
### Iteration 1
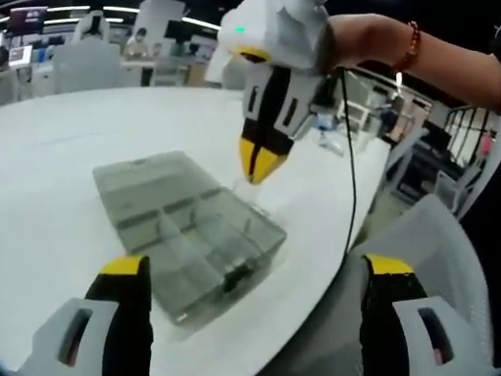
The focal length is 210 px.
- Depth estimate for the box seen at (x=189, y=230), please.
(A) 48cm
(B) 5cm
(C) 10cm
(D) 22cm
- (D)
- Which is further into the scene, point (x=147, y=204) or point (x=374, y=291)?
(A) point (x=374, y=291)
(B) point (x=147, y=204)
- (B)
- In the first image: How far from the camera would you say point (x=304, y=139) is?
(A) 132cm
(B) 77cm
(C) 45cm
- (B)
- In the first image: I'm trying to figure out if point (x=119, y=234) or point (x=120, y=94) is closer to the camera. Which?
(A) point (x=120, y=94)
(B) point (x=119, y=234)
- (B)

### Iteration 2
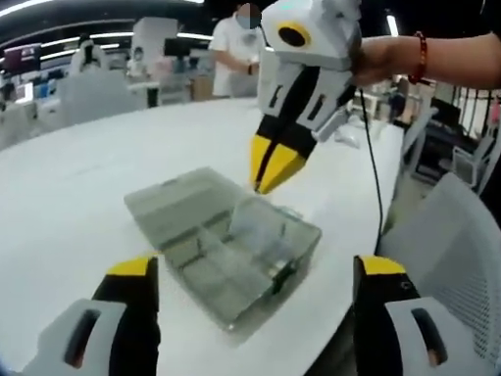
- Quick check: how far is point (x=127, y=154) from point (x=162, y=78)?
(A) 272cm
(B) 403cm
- (A)
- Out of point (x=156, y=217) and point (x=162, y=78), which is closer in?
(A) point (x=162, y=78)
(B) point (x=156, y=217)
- (B)
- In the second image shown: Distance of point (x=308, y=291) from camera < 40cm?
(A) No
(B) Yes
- (B)
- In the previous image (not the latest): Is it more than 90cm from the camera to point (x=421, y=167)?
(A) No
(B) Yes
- (B)

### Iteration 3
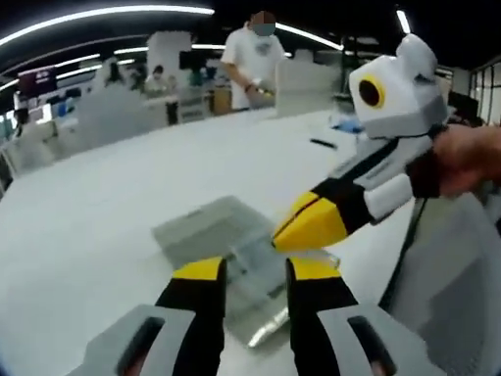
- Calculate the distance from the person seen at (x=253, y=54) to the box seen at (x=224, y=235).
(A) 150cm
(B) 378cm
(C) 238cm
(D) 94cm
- (A)
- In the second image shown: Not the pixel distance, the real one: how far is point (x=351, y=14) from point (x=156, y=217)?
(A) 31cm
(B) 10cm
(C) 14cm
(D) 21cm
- (A)
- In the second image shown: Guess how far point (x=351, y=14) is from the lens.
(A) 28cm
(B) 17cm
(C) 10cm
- (C)

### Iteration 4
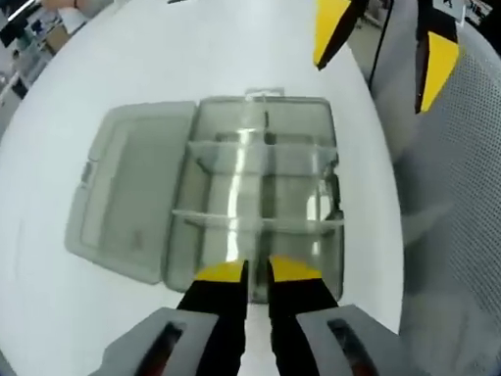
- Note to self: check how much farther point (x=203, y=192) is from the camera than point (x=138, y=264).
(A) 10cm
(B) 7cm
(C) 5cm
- (C)
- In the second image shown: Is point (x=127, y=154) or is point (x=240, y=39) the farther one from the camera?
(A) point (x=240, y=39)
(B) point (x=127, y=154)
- (A)

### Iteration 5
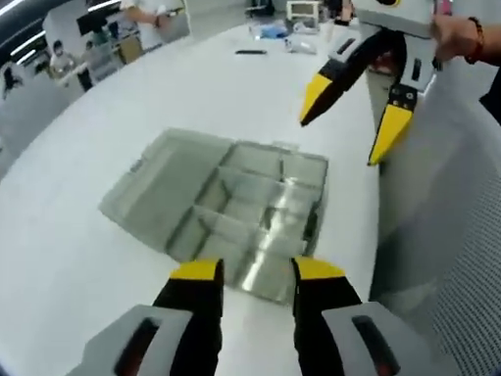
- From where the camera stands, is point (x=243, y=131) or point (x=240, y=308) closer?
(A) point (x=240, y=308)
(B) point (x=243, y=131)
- (A)
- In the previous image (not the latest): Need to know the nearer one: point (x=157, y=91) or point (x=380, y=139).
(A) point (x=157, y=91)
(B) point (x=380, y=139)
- (B)
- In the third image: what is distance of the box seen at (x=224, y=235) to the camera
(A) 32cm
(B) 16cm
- (A)
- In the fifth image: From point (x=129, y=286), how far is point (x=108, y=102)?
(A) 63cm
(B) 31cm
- (A)
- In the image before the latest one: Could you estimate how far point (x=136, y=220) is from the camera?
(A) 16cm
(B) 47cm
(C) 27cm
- (A)
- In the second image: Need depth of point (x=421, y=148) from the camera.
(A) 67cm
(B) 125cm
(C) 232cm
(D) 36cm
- (C)
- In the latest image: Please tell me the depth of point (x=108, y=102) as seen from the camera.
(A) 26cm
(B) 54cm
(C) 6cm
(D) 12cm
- (B)
